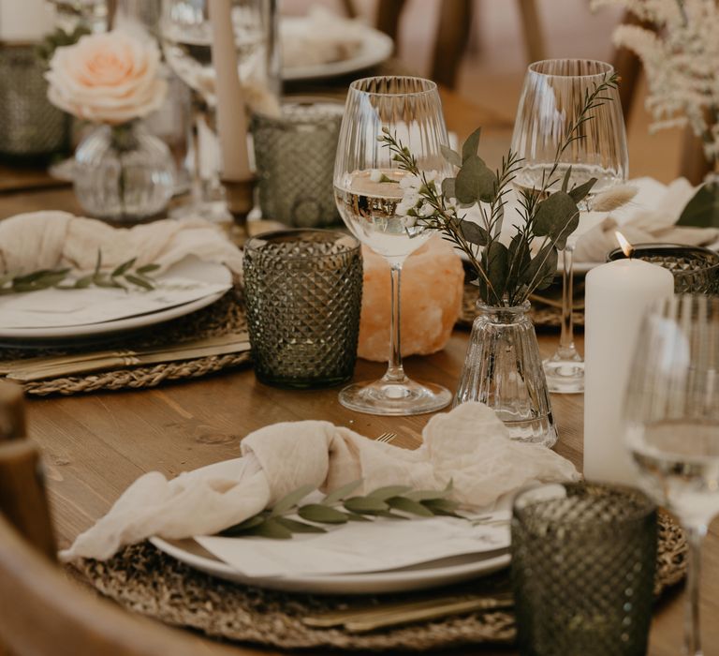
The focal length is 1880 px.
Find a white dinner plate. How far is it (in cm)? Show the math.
Location: (344, 582)
Opposite edges: (150, 540), (506, 565)
Span in pixels = sqrt((506 - 150)^2 + (565 - 540)^2) = 357 px
Real span ≈ 20.4 cm
Depth = focal length * real span / span in pixels = 1880 * 20.4 / 357 = 107.4 cm
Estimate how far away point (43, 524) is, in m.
0.918
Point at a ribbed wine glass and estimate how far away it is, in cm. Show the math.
Location: (379, 214)
Opposite edges: (388, 79), (390, 413)
Span in pixels = sqrt((390 - 388)^2 + (413 - 79)^2) = 334 px
Real span ≈ 24.1 cm
Depth = focal length * real span / span in pixels = 1880 * 24.1 / 334 = 135.7 cm
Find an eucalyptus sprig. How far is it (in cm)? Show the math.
Location: (342, 510)
Opposite edges: (220, 534), (454, 500)
Span in pixels = sqrt((454 - 220)^2 + (534 - 500)^2) = 236 px
Real span ≈ 14.4 cm
Depth = focal length * real span / span in pixels = 1880 * 14.4 / 236 = 114.7 cm
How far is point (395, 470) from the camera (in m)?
1.171
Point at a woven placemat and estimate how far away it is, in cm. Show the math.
Location: (284, 611)
Opposite edges: (82, 574), (682, 578)
Span in pixels = sqrt((682 - 82)^2 + (578 - 574)^2) = 600 px
Real span ≈ 34.3 cm
Depth = focal length * real span / span in pixels = 1880 * 34.3 / 600 = 107.5 cm
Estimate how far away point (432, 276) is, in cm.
149.0
